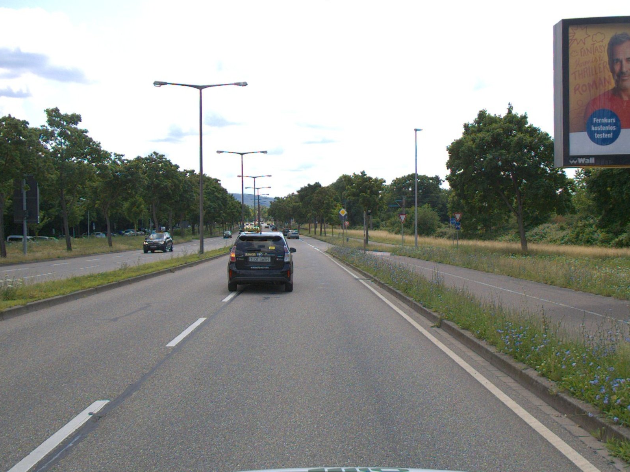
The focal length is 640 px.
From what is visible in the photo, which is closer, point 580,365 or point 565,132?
point 580,365

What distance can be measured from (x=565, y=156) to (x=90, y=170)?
44966 mm

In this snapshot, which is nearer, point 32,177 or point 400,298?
point 400,298

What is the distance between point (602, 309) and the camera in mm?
11287

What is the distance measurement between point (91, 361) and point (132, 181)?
188 ft

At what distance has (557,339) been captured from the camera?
6.82m

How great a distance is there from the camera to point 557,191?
4703 cm

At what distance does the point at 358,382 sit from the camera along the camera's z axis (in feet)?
21.9

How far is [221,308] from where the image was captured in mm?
13333

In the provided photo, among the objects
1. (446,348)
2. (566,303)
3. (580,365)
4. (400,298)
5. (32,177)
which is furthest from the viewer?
(32,177)

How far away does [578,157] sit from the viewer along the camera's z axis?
39.6 ft

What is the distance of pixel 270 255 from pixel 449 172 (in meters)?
36.3

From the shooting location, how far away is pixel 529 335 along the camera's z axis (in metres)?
7.53

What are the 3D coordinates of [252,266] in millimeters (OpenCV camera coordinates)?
(-1535, 718, 15713)

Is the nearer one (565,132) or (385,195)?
(565,132)

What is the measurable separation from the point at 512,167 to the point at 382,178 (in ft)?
68.7

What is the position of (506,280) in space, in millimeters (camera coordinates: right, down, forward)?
(5509, 1222, 18192)

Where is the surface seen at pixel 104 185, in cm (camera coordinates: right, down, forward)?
(-2059, -467, 6245)

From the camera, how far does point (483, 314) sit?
9.50 meters

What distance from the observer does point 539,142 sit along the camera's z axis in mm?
48148

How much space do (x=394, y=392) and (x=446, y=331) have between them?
13.9 feet

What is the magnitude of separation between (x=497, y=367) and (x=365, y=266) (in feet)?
59.6

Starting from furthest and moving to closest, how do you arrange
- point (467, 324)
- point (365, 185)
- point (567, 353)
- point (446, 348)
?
point (365, 185), point (467, 324), point (446, 348), point (567, 353)
